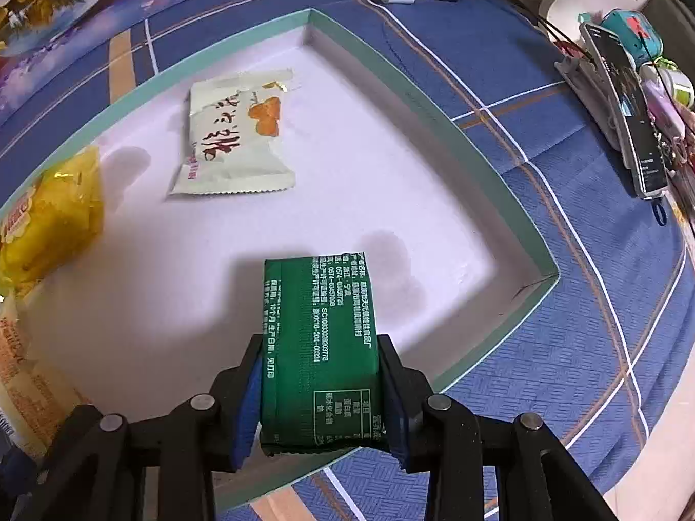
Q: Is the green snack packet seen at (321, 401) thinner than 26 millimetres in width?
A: no
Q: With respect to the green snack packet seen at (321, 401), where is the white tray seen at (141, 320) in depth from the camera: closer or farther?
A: farther
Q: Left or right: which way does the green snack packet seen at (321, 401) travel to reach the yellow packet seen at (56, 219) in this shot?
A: left
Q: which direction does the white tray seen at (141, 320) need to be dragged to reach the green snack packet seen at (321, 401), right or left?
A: right
